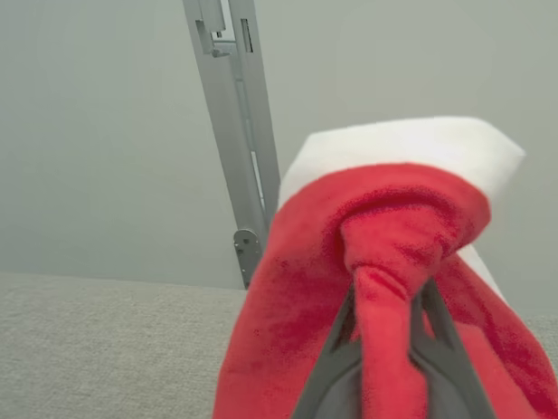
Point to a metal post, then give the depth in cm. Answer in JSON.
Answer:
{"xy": [231, 96], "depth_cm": 58.0}

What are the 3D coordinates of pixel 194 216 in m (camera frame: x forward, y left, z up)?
(0.680, 0.116, -0.012)

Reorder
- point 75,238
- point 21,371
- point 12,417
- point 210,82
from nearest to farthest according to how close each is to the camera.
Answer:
point 12,417, point 21,371, point 210,82, point 75,238

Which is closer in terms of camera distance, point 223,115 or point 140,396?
point 140,396

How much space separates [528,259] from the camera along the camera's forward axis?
0.56 m

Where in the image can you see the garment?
(385,376)

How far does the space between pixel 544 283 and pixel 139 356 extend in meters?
0.55

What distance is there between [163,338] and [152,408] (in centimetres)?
5.6

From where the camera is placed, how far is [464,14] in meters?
0.46

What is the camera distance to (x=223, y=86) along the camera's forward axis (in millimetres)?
577

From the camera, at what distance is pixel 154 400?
237 millimetres

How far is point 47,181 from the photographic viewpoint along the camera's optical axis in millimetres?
716

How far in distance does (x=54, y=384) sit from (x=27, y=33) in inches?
19.50

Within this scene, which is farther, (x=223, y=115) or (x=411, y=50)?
(x=223, y=115)

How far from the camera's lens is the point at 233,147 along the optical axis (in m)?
0.61

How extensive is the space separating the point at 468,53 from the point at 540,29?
0.08 m

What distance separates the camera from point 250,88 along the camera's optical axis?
0.57m

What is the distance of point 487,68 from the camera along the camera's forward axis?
1.555 ft

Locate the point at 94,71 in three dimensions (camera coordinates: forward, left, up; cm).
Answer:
(60.9, 21.8, 16.4)
